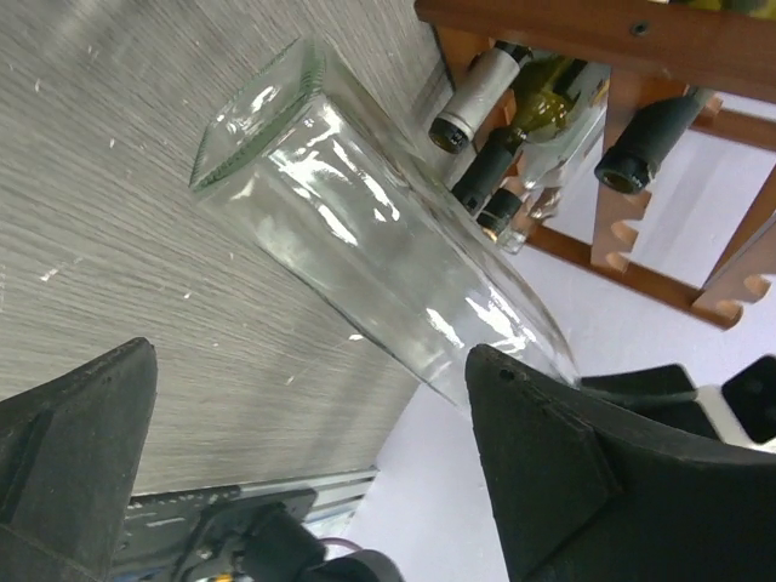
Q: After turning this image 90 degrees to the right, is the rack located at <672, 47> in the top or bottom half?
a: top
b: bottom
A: b: bottom
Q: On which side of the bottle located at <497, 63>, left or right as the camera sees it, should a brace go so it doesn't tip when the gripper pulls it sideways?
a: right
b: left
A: b: left
